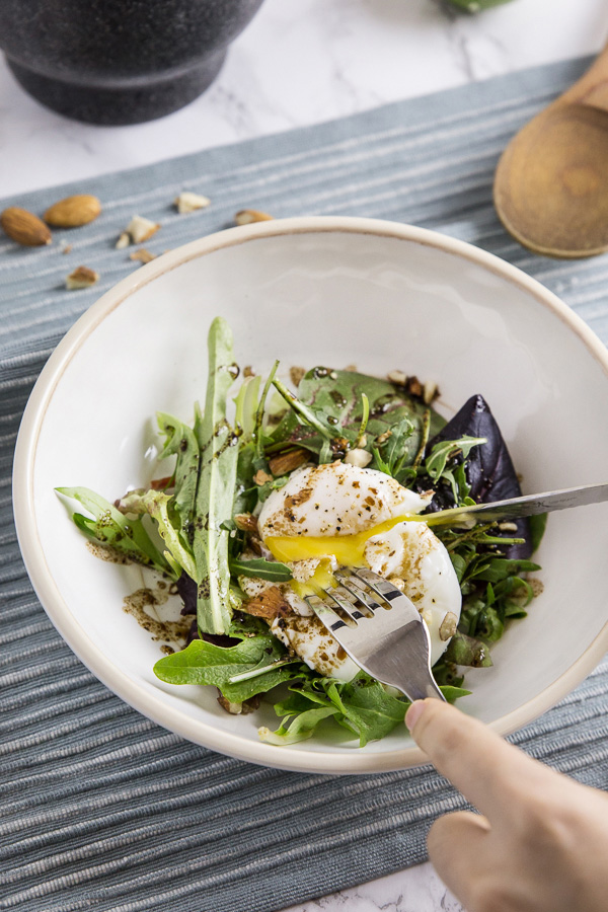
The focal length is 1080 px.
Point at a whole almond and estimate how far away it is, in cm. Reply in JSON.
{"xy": [73, 211], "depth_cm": 46.5}
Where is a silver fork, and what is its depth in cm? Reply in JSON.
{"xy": [379, 630], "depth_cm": 34.4}
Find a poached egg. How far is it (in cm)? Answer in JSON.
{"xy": [354, 539], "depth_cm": 37.1}
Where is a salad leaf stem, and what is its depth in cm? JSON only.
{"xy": [214, 487], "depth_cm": 37.7}
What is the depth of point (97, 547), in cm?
37.7
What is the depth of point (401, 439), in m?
0.39
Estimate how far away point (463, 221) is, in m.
0.48
